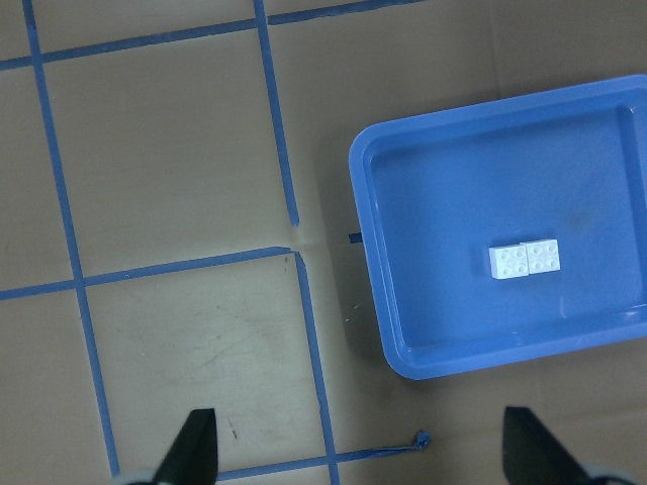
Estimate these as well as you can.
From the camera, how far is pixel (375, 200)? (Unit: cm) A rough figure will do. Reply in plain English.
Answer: The estimated depth of pixel (375, 200) from the camera is 50 cm.
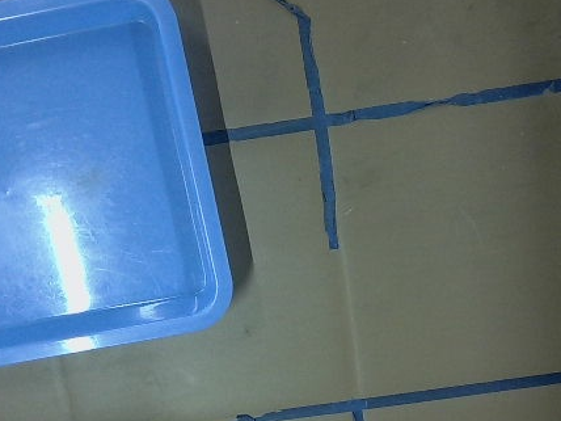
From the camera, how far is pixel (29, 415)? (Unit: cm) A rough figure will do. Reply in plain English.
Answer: The estimated depth of pixel (29, 415) from the camera is 53 cm.
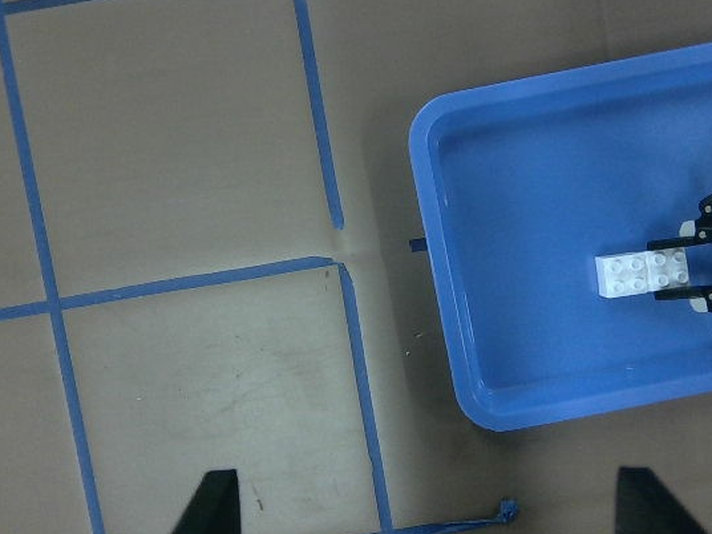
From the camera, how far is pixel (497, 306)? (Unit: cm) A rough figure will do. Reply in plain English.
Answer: The estimated depth of pixel (497, 306) from the camera is 51 cm.
